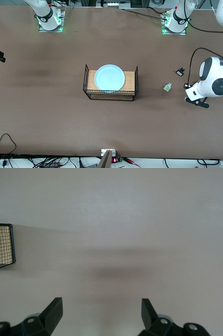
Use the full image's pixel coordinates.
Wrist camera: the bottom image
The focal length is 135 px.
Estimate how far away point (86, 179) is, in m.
0.501
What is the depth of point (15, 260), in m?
0.559
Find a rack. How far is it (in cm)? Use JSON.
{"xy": [7, 244], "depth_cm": 52.2}
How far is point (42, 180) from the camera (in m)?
0.503
